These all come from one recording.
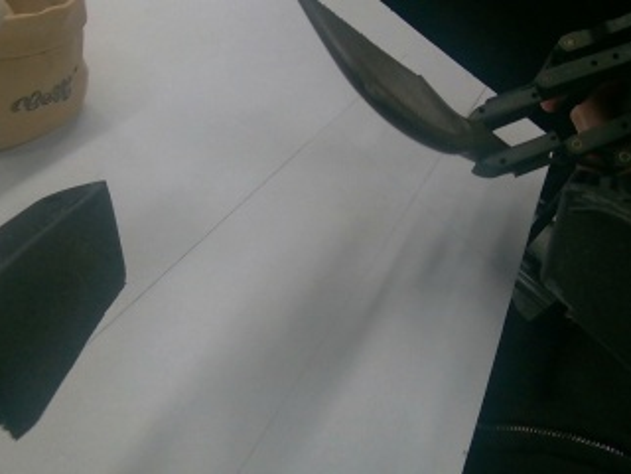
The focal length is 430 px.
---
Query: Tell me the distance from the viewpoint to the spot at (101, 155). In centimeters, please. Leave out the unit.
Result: 24.8
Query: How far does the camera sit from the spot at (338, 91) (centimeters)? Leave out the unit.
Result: 38.0
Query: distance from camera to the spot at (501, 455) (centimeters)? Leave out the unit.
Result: 26.8
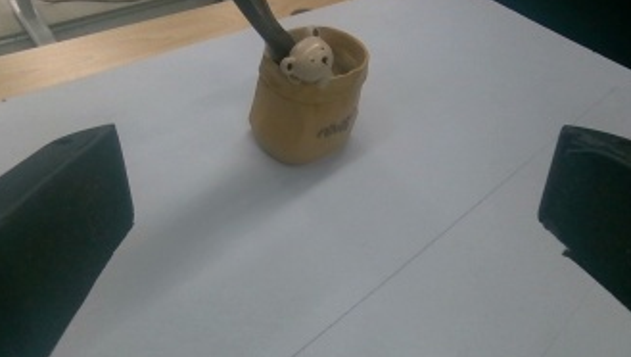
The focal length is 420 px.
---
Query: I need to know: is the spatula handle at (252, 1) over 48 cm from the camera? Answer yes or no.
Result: no
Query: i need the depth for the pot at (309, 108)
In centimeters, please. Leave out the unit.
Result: 28.3
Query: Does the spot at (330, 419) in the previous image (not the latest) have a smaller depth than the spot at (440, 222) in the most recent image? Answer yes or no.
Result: yes
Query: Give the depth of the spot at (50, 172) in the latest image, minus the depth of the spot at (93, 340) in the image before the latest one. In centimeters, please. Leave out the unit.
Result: -13.3
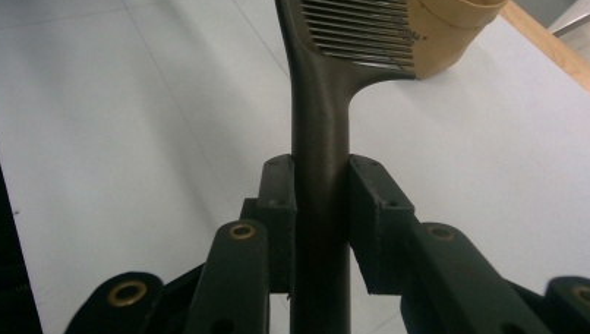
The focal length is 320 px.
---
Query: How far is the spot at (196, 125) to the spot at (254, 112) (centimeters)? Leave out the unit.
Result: 4.3
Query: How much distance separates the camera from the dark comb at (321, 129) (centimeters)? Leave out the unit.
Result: 8.6
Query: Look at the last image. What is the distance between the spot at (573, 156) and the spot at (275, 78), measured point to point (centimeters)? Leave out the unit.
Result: 27.7
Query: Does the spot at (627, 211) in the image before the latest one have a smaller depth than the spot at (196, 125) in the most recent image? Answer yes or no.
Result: yes
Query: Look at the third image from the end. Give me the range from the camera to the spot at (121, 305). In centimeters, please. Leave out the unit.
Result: 21.1
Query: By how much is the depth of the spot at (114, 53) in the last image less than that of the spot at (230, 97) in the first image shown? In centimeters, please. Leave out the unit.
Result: 7.8
